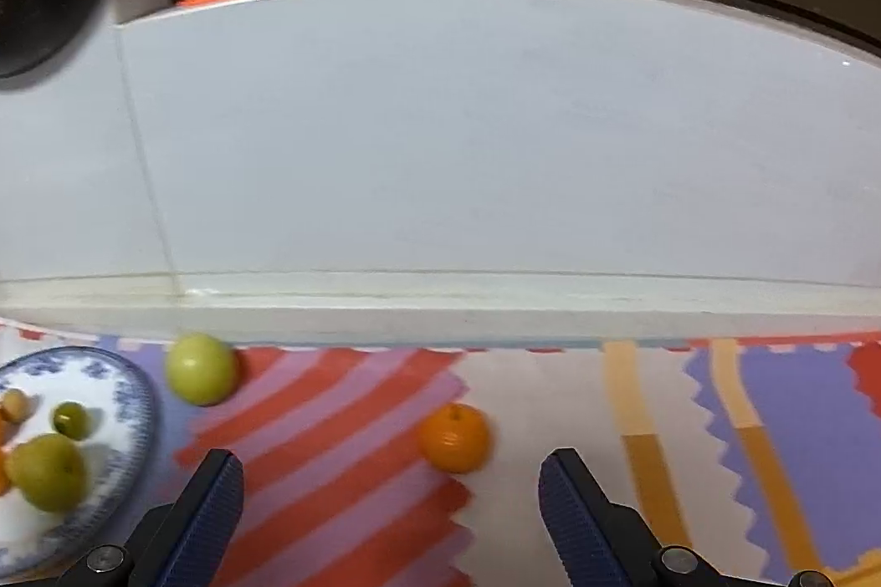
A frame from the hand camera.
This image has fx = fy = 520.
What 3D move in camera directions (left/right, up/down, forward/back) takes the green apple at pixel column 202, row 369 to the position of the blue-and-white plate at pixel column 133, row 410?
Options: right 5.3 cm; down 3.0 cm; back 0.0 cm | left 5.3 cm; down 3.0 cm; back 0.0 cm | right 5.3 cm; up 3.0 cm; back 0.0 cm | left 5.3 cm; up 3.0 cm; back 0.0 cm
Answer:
left 5.3 cm; down 3.0 cm; back 0.0 cm
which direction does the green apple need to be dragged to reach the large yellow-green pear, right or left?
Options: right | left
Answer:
left
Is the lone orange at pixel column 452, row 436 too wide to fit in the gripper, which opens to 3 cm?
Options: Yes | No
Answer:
Yes
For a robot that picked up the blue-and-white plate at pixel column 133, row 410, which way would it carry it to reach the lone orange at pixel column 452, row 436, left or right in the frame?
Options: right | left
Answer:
right
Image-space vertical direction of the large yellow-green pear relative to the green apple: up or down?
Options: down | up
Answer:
down
